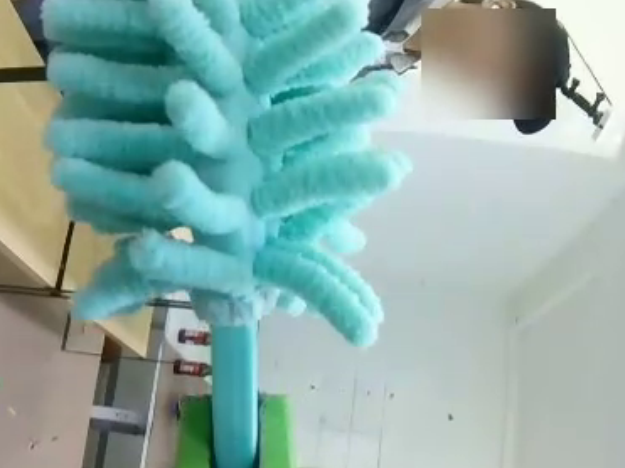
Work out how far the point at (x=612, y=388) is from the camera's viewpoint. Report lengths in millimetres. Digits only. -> 2346
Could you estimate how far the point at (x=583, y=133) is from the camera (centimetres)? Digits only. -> 232.9
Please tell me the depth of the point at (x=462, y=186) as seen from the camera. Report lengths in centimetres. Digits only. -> 274.0
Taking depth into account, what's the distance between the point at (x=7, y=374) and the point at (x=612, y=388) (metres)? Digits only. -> 2.360
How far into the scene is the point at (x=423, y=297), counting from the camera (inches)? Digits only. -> 152.9
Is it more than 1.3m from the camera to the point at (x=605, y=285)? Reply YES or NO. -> YES
